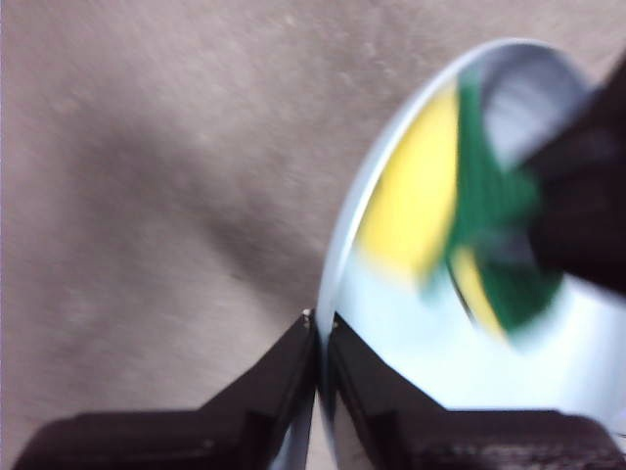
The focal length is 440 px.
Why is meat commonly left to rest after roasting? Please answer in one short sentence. Resting helps the meat retain its juices when it is carved.
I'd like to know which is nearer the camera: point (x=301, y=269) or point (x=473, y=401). Point (x=473, y=401).
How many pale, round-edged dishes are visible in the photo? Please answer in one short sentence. There is one pale, round-edged dish visible.
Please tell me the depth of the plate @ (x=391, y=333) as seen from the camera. Approx. 15.3 centimeters.
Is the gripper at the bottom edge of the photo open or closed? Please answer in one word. Closed
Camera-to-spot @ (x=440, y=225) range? Approx. 15.8 centimeters.
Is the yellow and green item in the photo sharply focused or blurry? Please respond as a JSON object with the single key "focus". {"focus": "blurry"}
